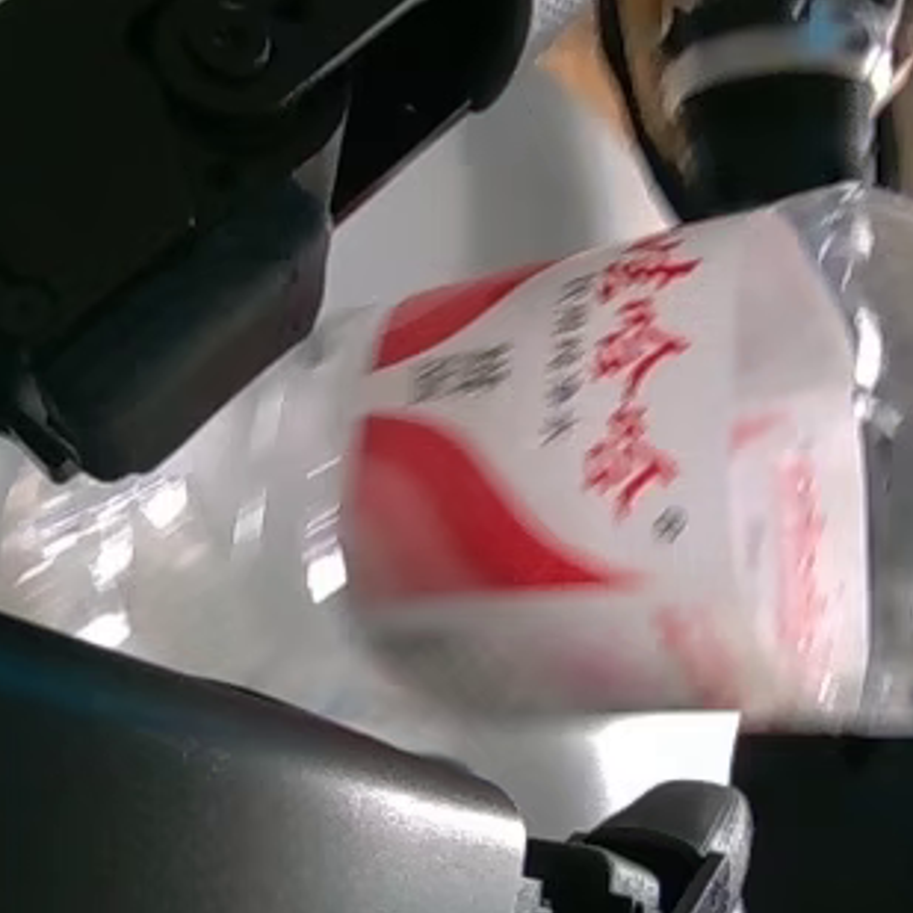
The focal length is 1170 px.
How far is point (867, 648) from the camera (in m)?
0.159
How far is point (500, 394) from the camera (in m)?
0.175
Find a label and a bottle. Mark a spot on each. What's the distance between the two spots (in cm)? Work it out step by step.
Label: at (607, 509), depth: about 16.3 cm
Bottle: at (849, 453), depth: about 15.1 cm
Offset in the image plane: about 3.1 cm
Depth offset = 16.3 - 15.1 = 1.2 cm
Straight-line distance = sqrt(offset in the image plane^2 + depth offset^2) = sqrt(3.1^2 + 1.2^2) = 3.3 cm
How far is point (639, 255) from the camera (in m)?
0.175
